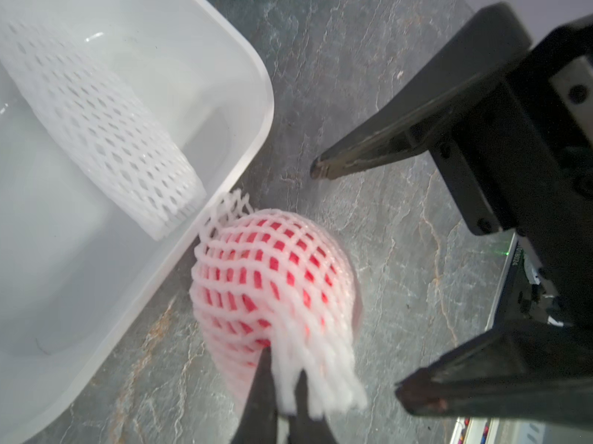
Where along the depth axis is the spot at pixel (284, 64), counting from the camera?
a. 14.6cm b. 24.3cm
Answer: b. 24.3cm
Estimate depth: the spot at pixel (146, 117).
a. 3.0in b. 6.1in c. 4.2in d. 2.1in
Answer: b. 6.1in
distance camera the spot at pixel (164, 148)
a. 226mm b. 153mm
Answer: b. 153mm
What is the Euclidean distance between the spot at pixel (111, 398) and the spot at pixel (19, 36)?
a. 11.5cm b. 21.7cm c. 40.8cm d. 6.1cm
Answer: b. 21.7cm
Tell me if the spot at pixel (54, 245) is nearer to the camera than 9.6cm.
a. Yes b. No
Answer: b. No
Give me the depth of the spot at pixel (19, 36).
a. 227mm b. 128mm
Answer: b. 128mm
